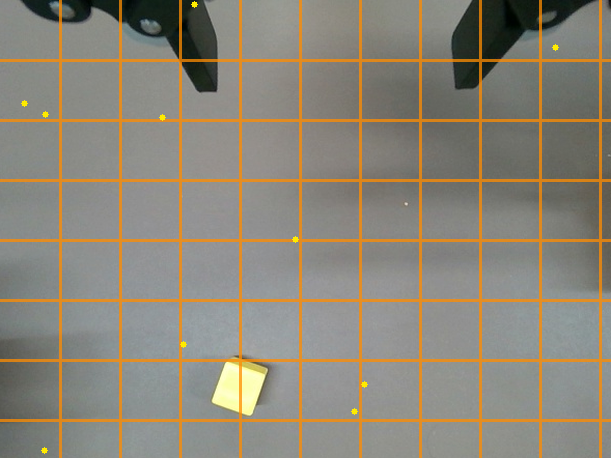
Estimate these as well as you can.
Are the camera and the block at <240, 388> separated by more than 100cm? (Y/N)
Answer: N
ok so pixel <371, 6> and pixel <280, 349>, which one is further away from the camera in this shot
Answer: pixel <371, 6>
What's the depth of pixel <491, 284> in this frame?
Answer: 53.5cm
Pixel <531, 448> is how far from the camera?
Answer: 49.7cm
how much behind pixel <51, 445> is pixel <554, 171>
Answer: 8.6cm
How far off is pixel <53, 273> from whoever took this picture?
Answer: 52.2cm
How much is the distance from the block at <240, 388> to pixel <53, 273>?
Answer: 29.0cm
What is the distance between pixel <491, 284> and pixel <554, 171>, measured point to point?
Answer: 19.3cm
